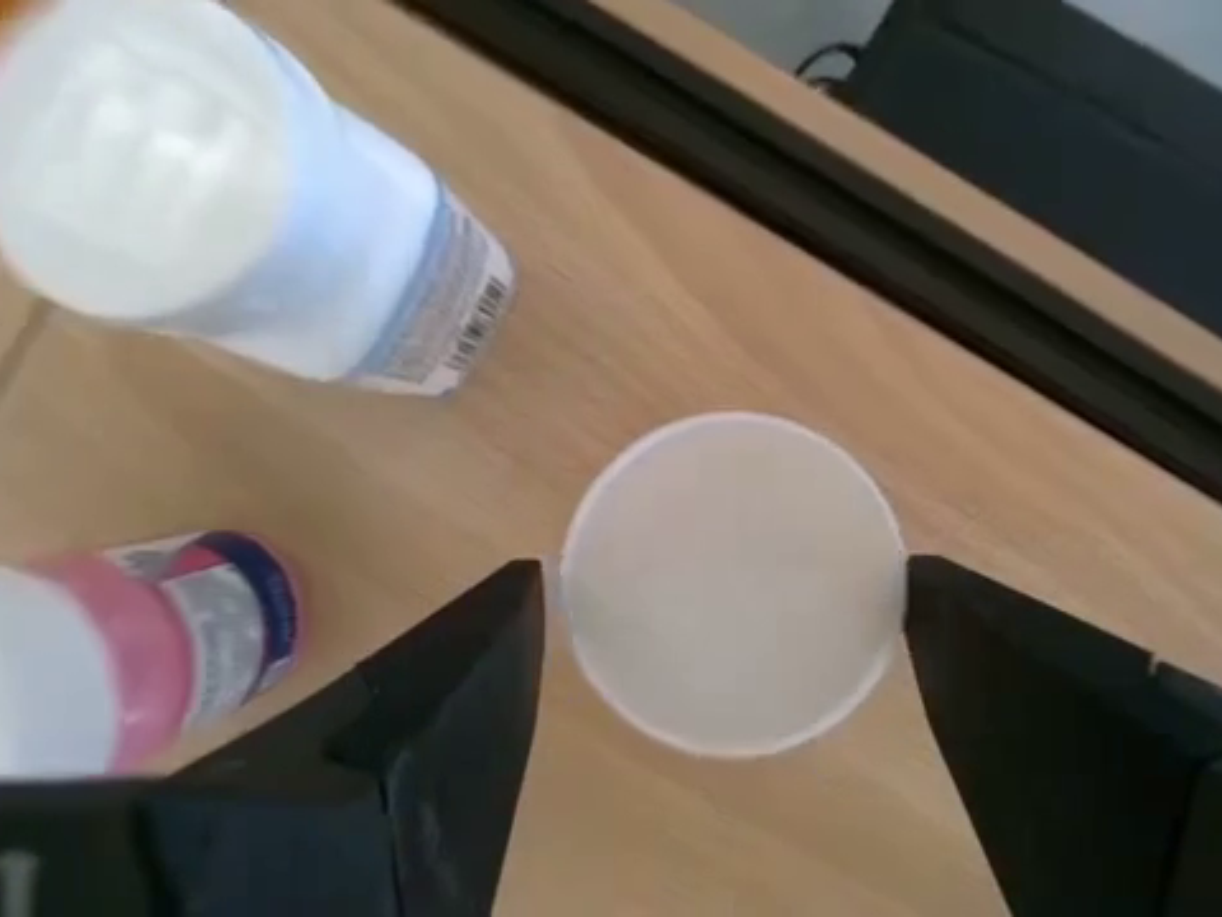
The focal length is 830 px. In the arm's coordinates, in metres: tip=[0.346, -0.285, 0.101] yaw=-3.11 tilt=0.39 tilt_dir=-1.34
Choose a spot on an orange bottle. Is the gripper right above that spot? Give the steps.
Orange bottle: at (731, 584)
Spot straight below the gripper: (731, 598)
Gap right in the picture ≈ 0.000 m
Gap up in the picture ≈ 0.002 m
Picture right, in the arm's axes = (cos(yaw), sin(yaw)) = (cos(-3.11), sin(-3.11)) = (-1.000, -0.032)
Picture up, in the arm's axes = (-sin(yaw), cos(yaw)) = (0.032, -1.000)
Move = gap right * picture right + gap up * picture up = 0.000 * (-1.000, -0.032) + 0.002 * (0.032, -1.000) = (0.000, -0.002) m
Target = tip + move = (0.346, -0.285) + (0.000, -0.002) = (0.346, -0.287) m
Distance to move = sqrt(0.000^2 + (-0.002)^2) = 0.002 m
Lined up (within 0.02 m)? 0.002 < 0.02, so yes
